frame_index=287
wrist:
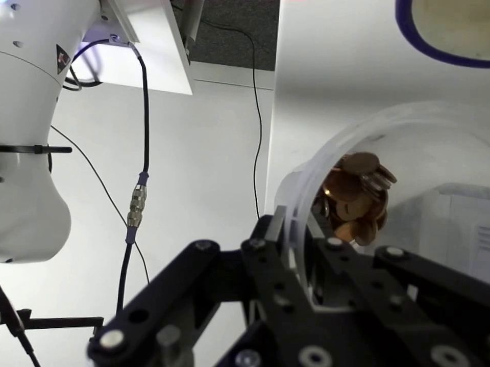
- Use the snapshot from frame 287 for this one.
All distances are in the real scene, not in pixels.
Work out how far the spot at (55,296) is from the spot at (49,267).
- Around 0.15 m.
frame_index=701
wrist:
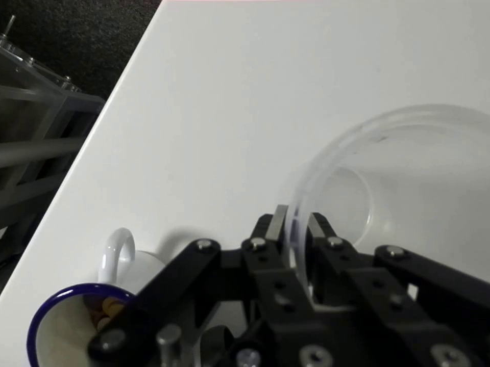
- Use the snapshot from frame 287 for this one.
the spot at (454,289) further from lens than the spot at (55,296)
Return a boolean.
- False
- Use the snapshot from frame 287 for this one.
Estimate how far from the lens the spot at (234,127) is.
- Around 2.03 m.
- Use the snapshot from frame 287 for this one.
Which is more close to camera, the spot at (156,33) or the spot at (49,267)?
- The spot at (156,33).
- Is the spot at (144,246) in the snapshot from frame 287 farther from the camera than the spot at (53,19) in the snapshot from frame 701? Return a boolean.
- True
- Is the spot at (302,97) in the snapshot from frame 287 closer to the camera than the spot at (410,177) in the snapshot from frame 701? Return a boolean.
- False
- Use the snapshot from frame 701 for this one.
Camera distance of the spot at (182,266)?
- Around 0.11 m.
